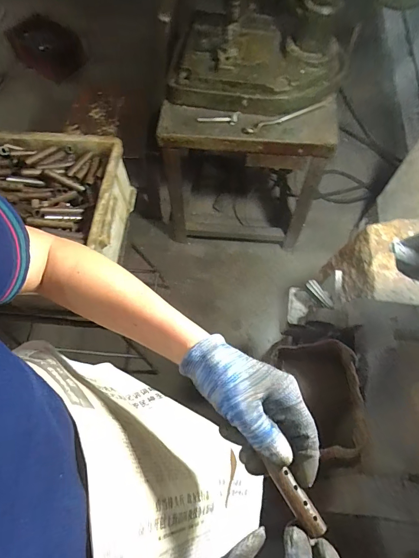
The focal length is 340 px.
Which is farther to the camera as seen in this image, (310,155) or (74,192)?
(310,155)

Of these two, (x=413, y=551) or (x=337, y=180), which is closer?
(x=413, y=551)

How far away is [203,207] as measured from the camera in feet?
5.329

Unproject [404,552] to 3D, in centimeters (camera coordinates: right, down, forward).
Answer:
(31.6, 44.3, 57.4)

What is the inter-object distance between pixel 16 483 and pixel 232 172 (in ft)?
5.418

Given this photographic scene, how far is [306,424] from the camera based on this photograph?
28.5 cm

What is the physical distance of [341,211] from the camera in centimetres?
153.1

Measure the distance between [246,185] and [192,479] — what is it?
1477 millimetres

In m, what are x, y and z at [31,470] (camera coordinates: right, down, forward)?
(-0.110, 0.118, 0.212)

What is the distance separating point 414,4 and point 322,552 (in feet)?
3.796

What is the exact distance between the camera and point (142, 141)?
1.234 m

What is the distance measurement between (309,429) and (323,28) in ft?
3.524

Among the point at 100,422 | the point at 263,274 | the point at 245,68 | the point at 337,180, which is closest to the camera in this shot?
the point at 100,422

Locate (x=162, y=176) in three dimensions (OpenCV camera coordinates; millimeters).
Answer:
(-196, -425, 1412)

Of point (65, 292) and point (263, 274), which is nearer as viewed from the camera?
point (65, 292)

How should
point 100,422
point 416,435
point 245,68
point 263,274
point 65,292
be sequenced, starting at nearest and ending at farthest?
point 100,422
point 65,292
point 416,435
point 245,68
point 263,274

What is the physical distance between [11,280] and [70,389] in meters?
0.110

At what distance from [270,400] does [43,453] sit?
17.2 centimetres

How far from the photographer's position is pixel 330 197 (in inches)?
67.68

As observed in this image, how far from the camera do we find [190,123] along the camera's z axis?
39.52 inches

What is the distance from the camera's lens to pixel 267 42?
100.3cm

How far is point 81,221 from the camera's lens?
66.0 cm

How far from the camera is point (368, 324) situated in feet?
2.046
